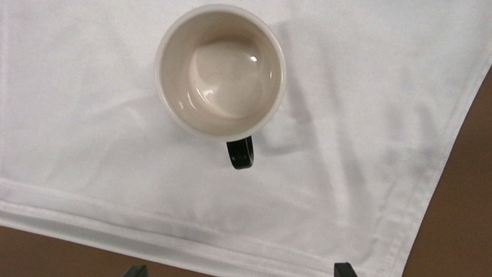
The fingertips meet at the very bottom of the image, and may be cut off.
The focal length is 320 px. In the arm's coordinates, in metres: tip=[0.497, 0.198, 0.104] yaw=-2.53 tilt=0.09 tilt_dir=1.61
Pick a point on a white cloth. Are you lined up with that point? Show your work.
White cloth: at (315, 195)
Where the gripper would land: (257, 186)
Gap right in the picture ~ 0.056 m
Gap up in the picture ~ -0.010 m
Picture right, in the arm's axes = (cos(yaw), sin(yaw)) = (cos(-2.53), sin(-2.53)) = (-0.819, -0.574)
Picture up, in the arm's axes = (-sin(yaw), cos(yaw)) = (0.574, -0.819)
Move = gap right * picture right + gap up * picture up = 0.056 * (-0.819, -0.574) + (-0.010) * (0.574, -0.819) = (-0.052, -0.024) m
New position = tip + move = (0.497, 0.198) + (-0.052, -0.024) = (0.445, 0.174) m
Length of the move = sqrt((-0.052)**2 + (-0.024)**2) = 0.057 m
Lined up (within 0.02 m)? 0.057 >= 0.02, so no
